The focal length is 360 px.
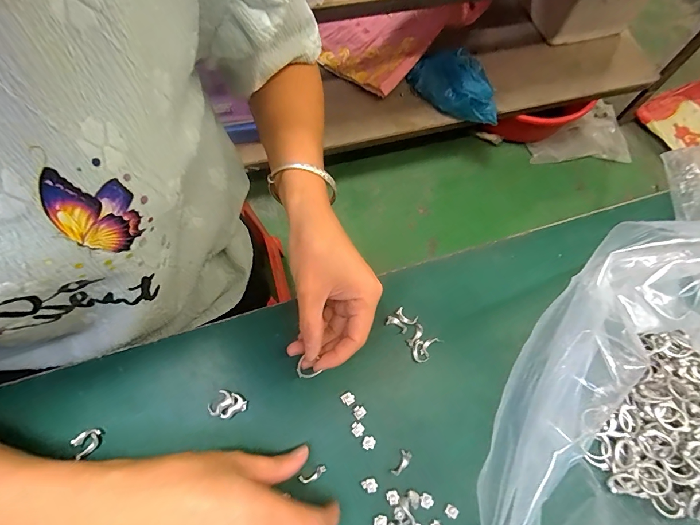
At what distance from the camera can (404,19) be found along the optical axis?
1079mm

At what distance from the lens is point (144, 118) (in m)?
0.18

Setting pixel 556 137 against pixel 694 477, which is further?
pixel 556 137

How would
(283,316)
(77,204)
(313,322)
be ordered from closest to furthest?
(77,204)
(313,322)
(283,316)

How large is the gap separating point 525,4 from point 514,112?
393mm

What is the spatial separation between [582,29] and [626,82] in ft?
0.72

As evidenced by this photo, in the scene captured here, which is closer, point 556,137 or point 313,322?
point 313,322

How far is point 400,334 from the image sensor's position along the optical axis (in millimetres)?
314

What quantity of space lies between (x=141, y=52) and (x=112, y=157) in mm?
52

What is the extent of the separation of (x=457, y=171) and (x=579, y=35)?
0.52 metres

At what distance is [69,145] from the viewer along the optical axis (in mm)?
163

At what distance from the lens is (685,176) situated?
35.4cm

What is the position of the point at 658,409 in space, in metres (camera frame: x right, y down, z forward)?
(0.240, 0.115, 0.281)

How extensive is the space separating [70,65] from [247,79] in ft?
0.55

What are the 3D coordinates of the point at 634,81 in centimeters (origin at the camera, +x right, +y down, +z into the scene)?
(88.3, -56.4, 112.1)

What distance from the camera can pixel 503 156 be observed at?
1.25 meters

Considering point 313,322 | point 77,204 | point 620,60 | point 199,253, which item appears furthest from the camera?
point 620,60

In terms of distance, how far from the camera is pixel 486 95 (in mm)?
977

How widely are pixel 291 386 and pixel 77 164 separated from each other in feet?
0.68

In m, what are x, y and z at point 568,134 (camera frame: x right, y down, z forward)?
(0.773, -0.452, 1.278)

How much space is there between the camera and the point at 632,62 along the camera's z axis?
3.734 ft

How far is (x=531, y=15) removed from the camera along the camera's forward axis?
1194 millimetres

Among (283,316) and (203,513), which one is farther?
(283,316)
